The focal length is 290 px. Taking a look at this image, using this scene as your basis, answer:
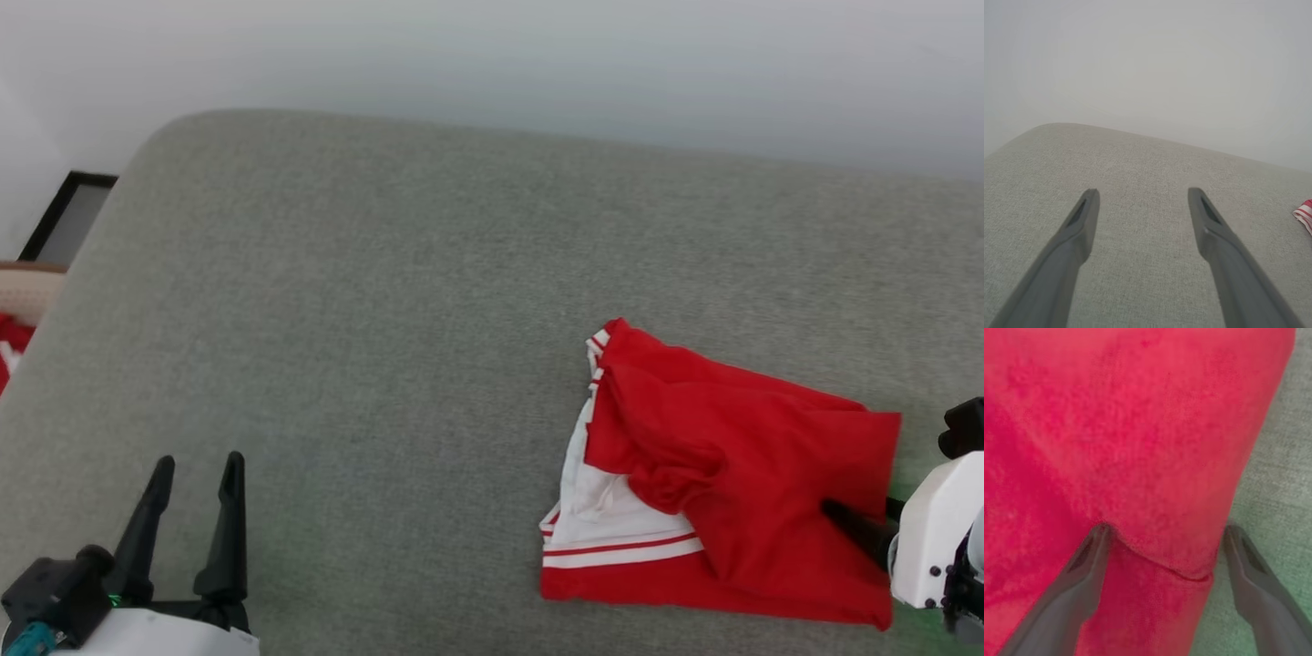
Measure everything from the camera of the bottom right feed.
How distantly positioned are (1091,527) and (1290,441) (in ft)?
0.238

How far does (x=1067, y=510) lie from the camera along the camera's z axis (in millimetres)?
108

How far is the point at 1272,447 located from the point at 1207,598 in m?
0.053

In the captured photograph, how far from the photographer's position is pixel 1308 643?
61 millimetres

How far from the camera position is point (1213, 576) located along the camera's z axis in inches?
3.75

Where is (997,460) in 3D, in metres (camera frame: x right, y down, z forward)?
(-0.058, -0.012, 0.113)

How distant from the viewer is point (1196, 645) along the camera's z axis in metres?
0.093

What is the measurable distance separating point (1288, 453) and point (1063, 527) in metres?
0.082

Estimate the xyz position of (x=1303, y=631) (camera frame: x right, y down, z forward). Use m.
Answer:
(0.035, 0.031, 0.063)

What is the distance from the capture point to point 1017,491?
0.115 metres

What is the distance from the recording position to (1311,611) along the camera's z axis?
81 mm

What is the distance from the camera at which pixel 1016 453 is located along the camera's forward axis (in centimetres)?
11.3

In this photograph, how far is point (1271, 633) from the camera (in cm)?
6.6

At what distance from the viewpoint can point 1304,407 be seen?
0.083 metres

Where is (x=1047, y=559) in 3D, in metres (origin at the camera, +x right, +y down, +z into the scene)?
(-0.039, 0.026, 0.114)

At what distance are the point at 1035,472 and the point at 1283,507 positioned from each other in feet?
0.294
